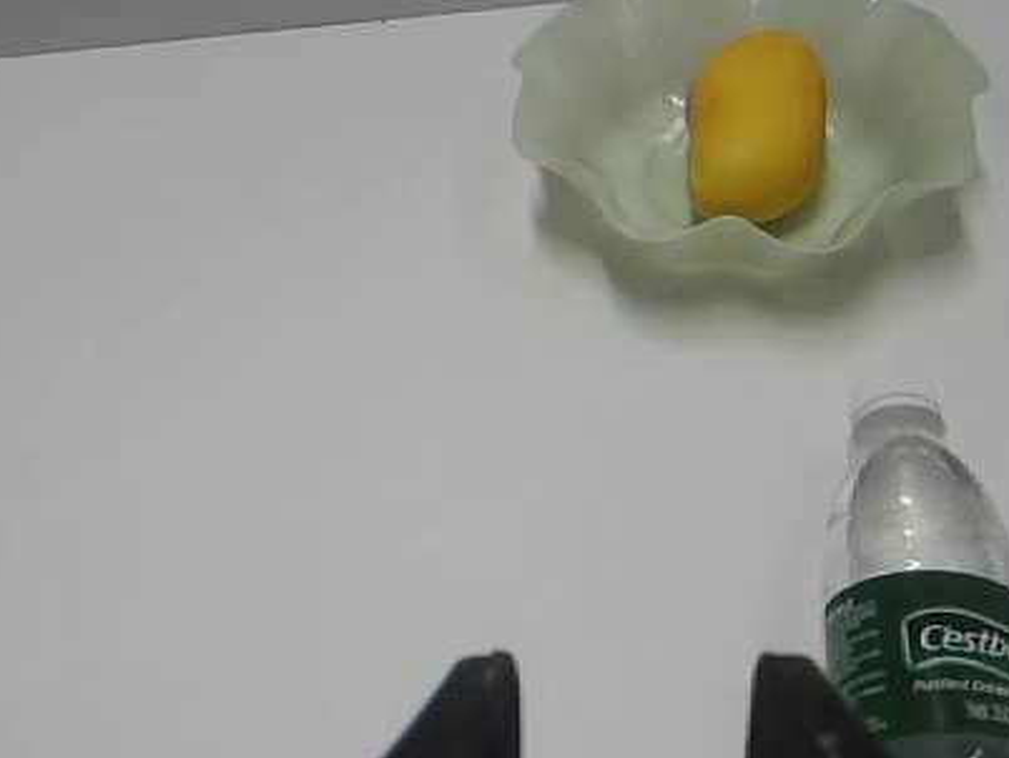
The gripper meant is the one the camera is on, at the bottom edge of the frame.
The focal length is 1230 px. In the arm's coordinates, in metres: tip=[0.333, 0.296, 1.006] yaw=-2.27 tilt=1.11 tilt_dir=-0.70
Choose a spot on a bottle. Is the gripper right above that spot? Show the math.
Bottle: pixel (934, 658)
Spot straight below the gripper: below the picture
Gap right in the picture: about 0.089 m
Gap up in the picture: about 0.126 m
Picture right, in the arm's axes = (cos(yaw), sin(yaw)) = (cos(-2.27), sin(-2.27)) = (-0.644, -0.765)
Picture up, in the arm's axes = (-sin(yaw), cos(yaw)) = (0.765, -0.644)
Move = gap right * picture right + gap up * picture up = 0.089 * (-0.644, -0.765) + 0.126 * (0.765, -0.644) = (0.039, -0.149) m
New position = tip + move = (0.333, 0.296) + (0.039, -0.149) = (0.372, 0.147) m
Distance to move = sqrt(0.039^2 + (-0.149)^2) = 0.154 m
Lined up (within 0.02 m)? 0.154 >= 0.02, so no
